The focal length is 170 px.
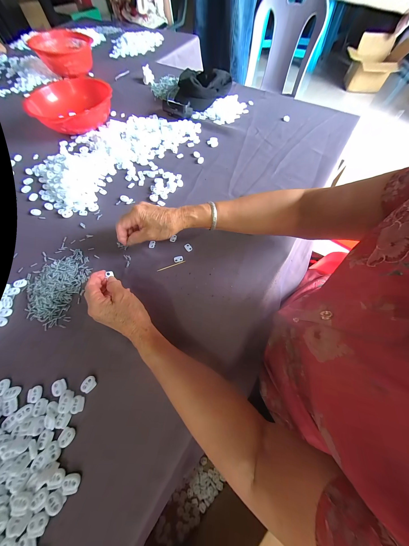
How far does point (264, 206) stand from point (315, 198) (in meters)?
0.079

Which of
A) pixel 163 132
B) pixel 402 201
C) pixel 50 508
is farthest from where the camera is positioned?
pixel 163 132

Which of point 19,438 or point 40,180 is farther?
point 40,180

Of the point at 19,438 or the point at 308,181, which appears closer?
the point at 19,438

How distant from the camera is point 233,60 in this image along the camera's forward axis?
1.187m

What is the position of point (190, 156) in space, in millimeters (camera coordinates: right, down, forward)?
(-39, -337, 507)

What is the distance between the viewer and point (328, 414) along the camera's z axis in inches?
6.38

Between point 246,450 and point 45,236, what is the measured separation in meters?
0.534

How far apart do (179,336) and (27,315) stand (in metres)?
0.286

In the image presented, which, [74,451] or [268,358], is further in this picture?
[268,358]

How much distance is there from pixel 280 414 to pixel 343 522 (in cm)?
20.1

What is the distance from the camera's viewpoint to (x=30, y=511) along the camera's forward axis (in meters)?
0.219

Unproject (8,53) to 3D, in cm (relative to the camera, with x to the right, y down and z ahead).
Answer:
(-99.1, -110.9, 88.5)

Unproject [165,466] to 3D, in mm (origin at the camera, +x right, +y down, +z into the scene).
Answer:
(-54, 265, 240)

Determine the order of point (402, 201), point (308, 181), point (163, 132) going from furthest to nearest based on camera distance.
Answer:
1. point (163, 132)
2. point (308, 181)
3. point (402, 201)

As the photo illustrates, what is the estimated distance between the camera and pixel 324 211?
279mm

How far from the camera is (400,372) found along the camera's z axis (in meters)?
0.135

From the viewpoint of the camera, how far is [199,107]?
580mm

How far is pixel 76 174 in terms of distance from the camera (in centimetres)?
45.4

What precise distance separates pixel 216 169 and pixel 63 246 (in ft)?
1.397

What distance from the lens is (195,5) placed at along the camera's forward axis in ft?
3.793

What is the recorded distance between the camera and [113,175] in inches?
18.98

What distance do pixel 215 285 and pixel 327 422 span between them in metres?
0.236
